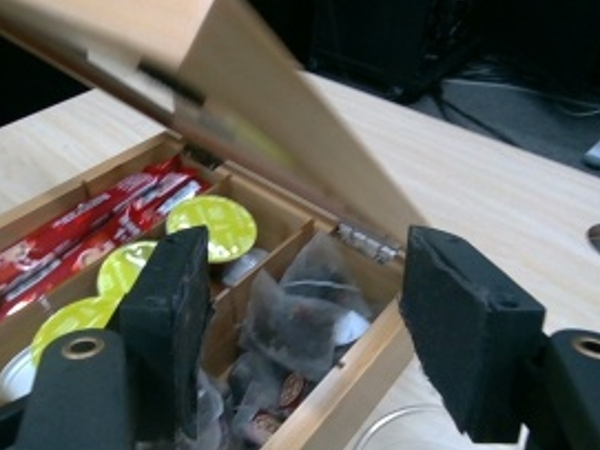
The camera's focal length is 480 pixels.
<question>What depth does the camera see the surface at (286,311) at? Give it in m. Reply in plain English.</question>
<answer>The camera depth at the surface at (286,311) is 0.24 metres.</answer>
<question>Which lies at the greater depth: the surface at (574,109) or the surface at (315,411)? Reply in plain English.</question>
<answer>Checking the surface at (574,109) against the surface at (315,411), the farther from the camera turns out to be the surface at (574,109).</answer>
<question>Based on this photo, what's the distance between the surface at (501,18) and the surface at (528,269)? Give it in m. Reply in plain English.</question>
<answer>The surface at (528,269) lies at a distance from the surface at (501,18) of about 1.91 metres.</answer>
